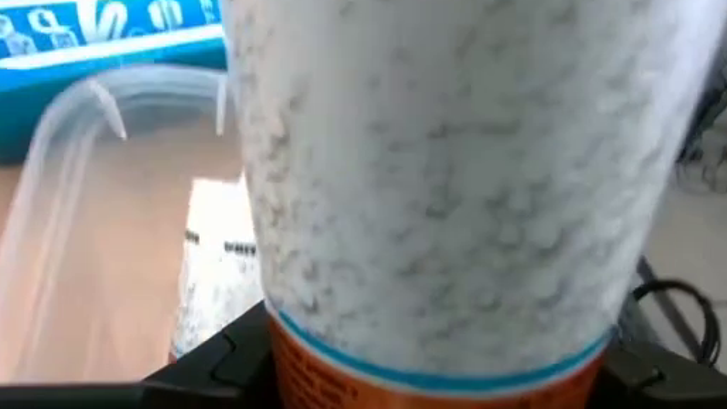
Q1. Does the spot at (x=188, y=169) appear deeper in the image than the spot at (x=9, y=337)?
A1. yes

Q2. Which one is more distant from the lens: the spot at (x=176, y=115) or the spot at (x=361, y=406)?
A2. I think the spot at (x=176, y=115).

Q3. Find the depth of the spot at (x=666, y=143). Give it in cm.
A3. 5 centimetres or so.

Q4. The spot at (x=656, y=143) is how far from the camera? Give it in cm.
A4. Somewhere near 5 centimetres.

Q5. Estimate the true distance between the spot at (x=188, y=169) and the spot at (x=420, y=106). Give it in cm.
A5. Somewhere around 29 centimetres.

